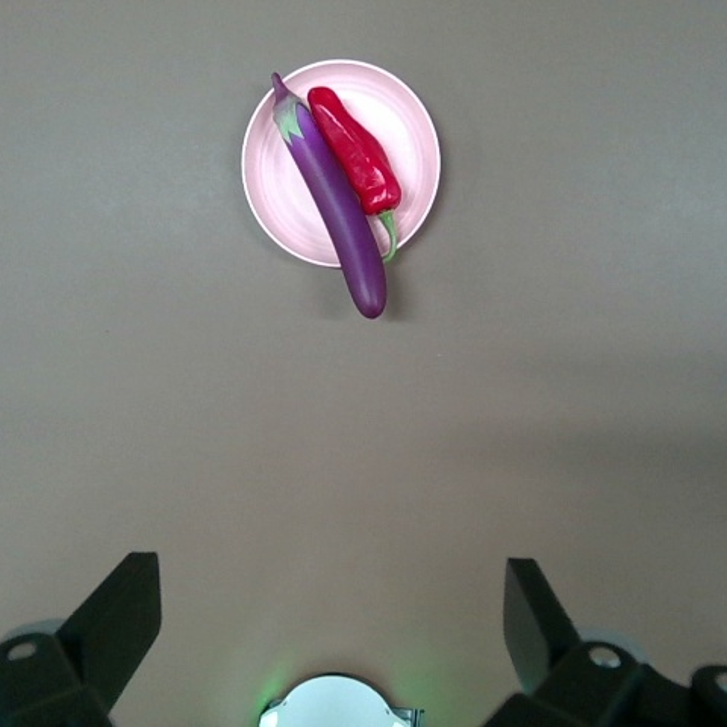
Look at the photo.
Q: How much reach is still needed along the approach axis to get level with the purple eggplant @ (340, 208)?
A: ~406 mm.
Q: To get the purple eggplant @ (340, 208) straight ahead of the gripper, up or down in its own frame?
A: Up.
